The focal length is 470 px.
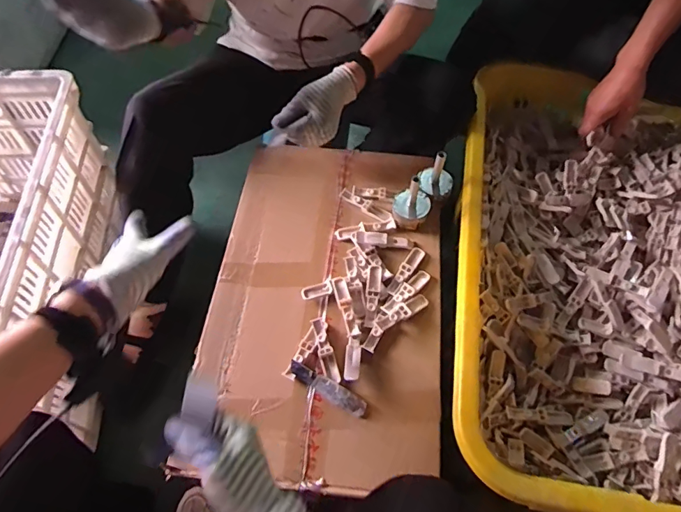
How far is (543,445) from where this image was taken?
72.8 cm

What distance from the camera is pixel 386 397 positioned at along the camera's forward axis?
2.270 ft

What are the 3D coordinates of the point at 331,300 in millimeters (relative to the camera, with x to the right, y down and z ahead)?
(-14, 74, 770)

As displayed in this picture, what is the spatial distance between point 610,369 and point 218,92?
918mm

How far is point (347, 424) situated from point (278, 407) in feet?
0.34

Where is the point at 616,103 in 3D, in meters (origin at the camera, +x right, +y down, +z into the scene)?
(0.540, -0.299, 0.912)

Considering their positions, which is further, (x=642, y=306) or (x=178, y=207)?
(x=178, y=207)

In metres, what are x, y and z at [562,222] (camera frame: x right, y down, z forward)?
(0.439, -0.066, 0.923)

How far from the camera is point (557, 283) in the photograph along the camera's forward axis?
0.86m

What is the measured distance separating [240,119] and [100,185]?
37.0 cm

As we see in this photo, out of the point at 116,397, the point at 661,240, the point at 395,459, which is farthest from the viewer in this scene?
the point at 116,397

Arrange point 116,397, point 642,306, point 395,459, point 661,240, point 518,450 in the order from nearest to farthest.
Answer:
point 395,459
point 518,450
point 642,306
point 661,240
point 116,397

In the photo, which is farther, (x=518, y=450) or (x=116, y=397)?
(x=116, y=397)

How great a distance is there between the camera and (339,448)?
65.6 centimetres

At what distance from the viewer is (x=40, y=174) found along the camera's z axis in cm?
83.1

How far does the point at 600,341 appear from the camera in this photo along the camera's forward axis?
821mm

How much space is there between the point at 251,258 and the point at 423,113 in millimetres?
420

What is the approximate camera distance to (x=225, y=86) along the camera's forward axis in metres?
0.99

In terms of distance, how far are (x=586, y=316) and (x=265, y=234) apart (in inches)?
23.43

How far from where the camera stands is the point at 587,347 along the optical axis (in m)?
0.82

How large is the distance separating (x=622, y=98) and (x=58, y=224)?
44.25 inches

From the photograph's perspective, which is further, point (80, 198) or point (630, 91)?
point (80, 198)

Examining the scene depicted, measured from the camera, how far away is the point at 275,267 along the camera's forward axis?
0.81m
